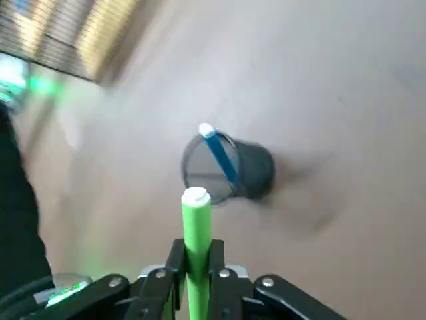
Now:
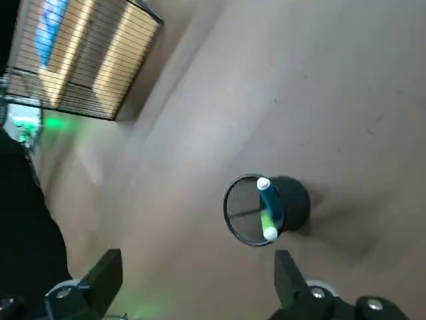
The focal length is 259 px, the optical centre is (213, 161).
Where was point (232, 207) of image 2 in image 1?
[193, 167]
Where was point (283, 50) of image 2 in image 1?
[264, 14]
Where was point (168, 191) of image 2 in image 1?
[140, 155]
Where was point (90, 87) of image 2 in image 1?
[74, 47]
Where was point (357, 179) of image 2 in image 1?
[320, 148]
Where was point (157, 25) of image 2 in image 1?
out of view
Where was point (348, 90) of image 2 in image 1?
[322, 58]
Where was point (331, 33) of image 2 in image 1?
out of view
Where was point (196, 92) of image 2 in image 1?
[177, 55]
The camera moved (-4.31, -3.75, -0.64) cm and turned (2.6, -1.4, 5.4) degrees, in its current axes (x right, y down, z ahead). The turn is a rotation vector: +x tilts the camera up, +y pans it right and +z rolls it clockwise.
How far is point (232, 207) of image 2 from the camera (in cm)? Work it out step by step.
Match in image 1: (193, 167)
Lens distortion: small
With the camera's turn undone = (193, 167) rotated by (-2.6, 1.4, -5.4) degrees = (201, 180)
Parallax in x = 201 - 232 = -31 px
Pixels from centre = 201 - 213 = -12 px
Depth = (focal length * move right - pixels from centre * move ahead) / parallax = (259 * (-4.31) - (-12) * (-0.64)) / (-31) = (-1116.29 - 7.68) / (-31) = -1123.97 / (-31) = 36.3 cm
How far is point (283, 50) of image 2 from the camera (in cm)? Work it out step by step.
Match in image 1: (264, 14)
Lens distortion: small
With the camera's turn undone = (264, 14) rotated by (-2.6, 1.4, -5.4) degrees = (256, 24)
Parallax in x = 256 - 283 = -27 px
Pixels from centre = 256 - 213 = 43 px
Depth = (focal length * move right - pixels from centre * move ahead) / parallax = (259 * (-4.31) - 43 * (-0.64)) / (-27) = (-1116.29 - (-27.52)) / (-27) = -1088.77 / (-27) = 40.3 cm
